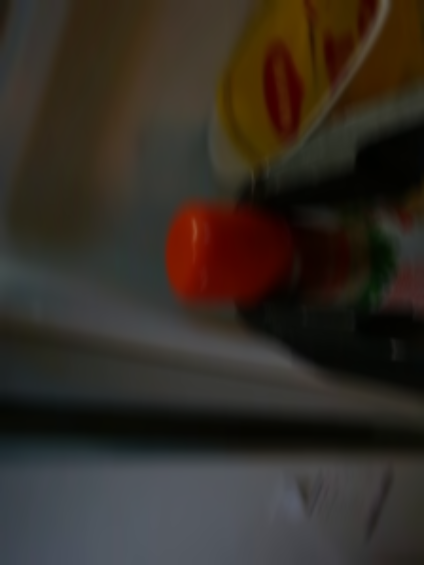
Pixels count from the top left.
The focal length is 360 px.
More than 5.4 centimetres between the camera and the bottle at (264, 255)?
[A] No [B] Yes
B
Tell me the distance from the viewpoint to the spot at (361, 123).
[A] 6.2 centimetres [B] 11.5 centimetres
A
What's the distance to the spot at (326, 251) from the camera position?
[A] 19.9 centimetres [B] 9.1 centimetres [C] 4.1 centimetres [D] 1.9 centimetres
B
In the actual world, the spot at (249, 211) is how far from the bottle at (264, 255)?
1.3 centimetres
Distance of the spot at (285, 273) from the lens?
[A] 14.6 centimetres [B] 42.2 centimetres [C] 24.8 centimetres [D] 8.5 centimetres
D
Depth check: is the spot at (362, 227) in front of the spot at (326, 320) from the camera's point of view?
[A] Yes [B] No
B
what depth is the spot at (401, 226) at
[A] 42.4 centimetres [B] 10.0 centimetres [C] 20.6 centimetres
B
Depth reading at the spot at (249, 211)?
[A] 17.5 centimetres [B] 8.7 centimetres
B
